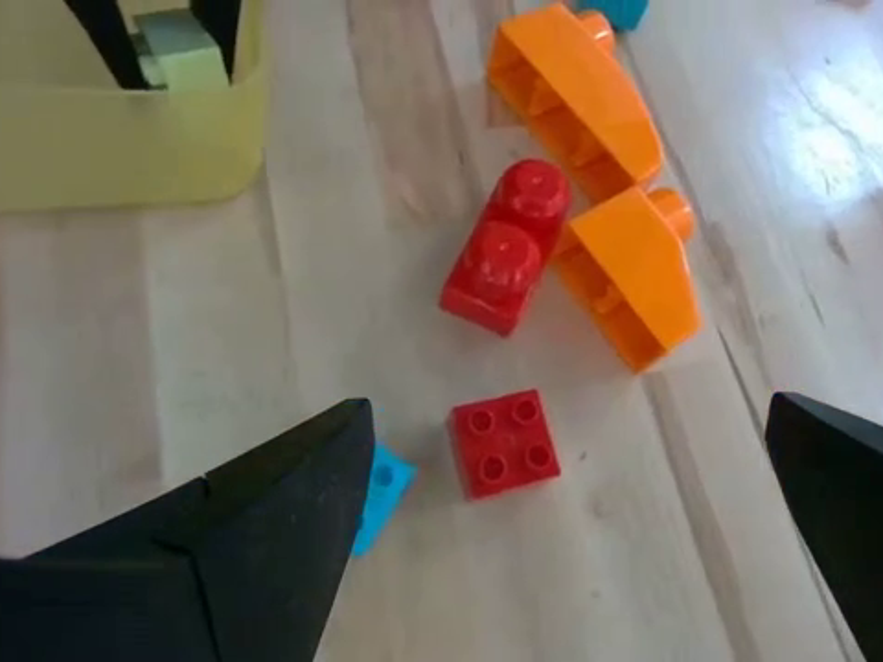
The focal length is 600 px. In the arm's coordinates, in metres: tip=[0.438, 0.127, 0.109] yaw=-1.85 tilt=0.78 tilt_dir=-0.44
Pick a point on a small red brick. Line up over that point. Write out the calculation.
Small red brick: pixel (503, 444)
Spot straight below the gripper: (505, 509)
Error right in the picture ~ -0.003 m
Error up in the picture ~ 0.019 m
Picture right, in the arm's axes = (cos(yaw), sin(yaw)) = (cos(-1.85), sin(-1.85)) = (-0.276, -0.961)
Picture up, in the arm's axes = (-sin(yaw), cos(yaw)) = (0.961, -0.276)
Move = error right * picture right + error up * picture up = -0.003 * (-0.276, -0.961) + 0.019 * (0.961, -0.276) = (0.019, -0.002) m
New position = tip + move = (0.438, 0.127) + (0.019, -0.002) = (0.457, 0.125) m
Distance to move = sqrt(0.019**2 + (-0.002)**2) = 0.019 m
Lined up already (within 0.02 m)? 0.019 < 0.02, so yes
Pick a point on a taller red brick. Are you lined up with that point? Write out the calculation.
Taller red brick: pixel (506, 249)
Spot straight below the gripper: (505, 509)
Error right in the picture ~ -0.006 m
Error up in the picture ~ 0.085 m
Picture right, in the arm's axes = (cos(yaw), sin(yaw)) = (cos(-1.85), sin(-1.85)) = (-0.276, -0.961)
Picture up, in the arm's axes = (-sin(yaw), cos(yaw)) = (0.961, -0.276)
Move = error right * picture right + error up * picture up = -0.006 * (-0.276, -0.961) + 0.085 * (0.961, -0.276) = (0.083, -0.018) m
New position = tip + move = (0.438, 0.127) + (0.083, -0.018) = (0.521, 0.109) m
Distance to move = sqrt(0.083**2 + (-0.018)**2) = 0.085 m
Lined up (within 0.02 m)? 0.085 >= 0.02, so no
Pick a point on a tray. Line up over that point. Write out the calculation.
Tray: pixel (92, 127)
Spot straight below the gripper: (505, 509)
Error right in the picture ~ -0.136 m
Error up in the picture ~ 0.100 m
Picture right, in the arm's axes = (cos(yaw), sin(yaw)) = (cos(-1.85), sin(-1.85)) = (-0.276, -0.961)
Picture up, in the arm's axes = (-sin(yaw), cos(yaw)) = (0.961, -0.276)
Move = error right * picture right + error up * picture up = -0.136 * (-0.276, -0.961) + 0.100 * (0.961, -0.276) = (0.134, 0.103) m
New position = tip + move = (0.438, 0.127) + (0.134, 0.103) = (0.572, 0.230) m
Distance to move = sqrt(0.134**2 + 0.103**2) = 0.169 m
Lined up already (within 0.02 m)? 0.169 >= 0.02, so no
